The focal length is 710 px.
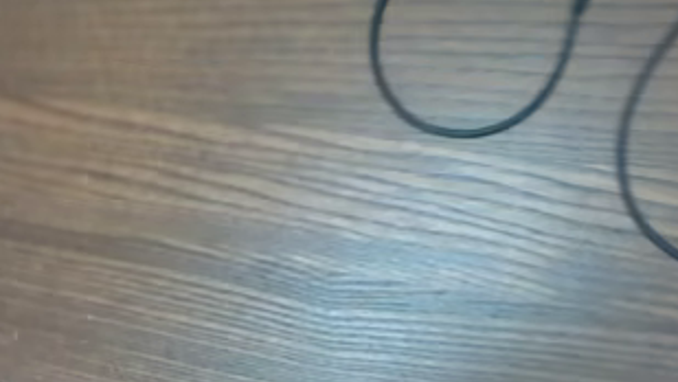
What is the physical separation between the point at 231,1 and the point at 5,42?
0.14 metres

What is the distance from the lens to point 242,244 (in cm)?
38.2

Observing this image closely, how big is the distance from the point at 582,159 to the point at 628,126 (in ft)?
0.10

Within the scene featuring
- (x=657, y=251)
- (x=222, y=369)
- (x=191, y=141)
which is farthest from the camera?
(x=191, y=141)

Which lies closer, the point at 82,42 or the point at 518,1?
the point at 518,1

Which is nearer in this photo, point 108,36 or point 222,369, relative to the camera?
point 222,369

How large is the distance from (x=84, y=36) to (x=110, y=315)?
0.538 feet

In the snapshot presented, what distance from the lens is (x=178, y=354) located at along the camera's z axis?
0.38 metres

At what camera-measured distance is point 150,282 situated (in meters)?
0.39

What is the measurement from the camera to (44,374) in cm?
38.6

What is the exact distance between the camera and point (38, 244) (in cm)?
40.1

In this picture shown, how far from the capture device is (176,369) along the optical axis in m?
0.38

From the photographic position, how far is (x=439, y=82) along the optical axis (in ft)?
1.25

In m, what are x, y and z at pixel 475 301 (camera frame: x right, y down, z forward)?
(0.069, 0.055, 0.357)

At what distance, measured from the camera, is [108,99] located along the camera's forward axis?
0.41 meters

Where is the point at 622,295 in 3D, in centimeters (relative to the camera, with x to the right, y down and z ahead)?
(13.9, 5.1, 34.6)

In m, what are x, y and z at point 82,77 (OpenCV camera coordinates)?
(-0.149, -0.066, 0.417)

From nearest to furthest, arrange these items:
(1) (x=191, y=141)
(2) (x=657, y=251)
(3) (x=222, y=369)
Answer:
(2) (x=657, y=251), (3) (x=222, y=369), (1) (x=191, y=141)

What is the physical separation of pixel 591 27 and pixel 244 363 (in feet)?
0.83

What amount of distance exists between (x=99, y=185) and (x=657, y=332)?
0.992ft

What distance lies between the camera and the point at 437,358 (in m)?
0.35

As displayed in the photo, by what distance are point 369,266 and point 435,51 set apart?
4.79 inches

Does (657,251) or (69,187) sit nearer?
(657,251)
